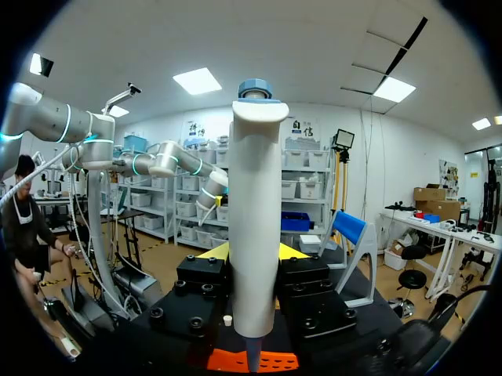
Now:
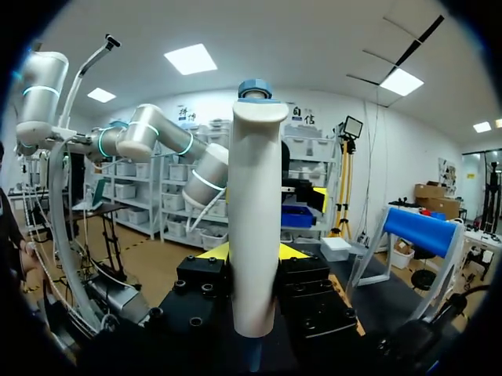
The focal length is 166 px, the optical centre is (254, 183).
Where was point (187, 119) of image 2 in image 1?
[197, 134]
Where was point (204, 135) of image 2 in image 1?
[212, 150]
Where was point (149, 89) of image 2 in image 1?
[160, 106]
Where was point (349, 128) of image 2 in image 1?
[341, 140]
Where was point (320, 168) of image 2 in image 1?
[315, 177]
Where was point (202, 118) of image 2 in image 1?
[210, 134]
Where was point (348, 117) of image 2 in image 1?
[339, 130]
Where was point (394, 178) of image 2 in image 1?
[392, 182]
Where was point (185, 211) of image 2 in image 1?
[197, 217]
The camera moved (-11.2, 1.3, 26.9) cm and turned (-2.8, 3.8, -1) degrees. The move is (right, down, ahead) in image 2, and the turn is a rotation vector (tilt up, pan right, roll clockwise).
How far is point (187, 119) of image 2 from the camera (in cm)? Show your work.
In image 1: (197, 134)
Lens distortion: too large to triangulate
Depth ≈ 263.1 cm
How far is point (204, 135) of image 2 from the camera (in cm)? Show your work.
In image 1: (212, 150)
Lens distortion: small
Without the rotation = (212, 150) rotated by (2.8, -3.8, 1) degrees = (200, 140)
Parallax in y = 140 − 135 = 5 px, too small to triangulate
Depth ≈ 205.8 cm
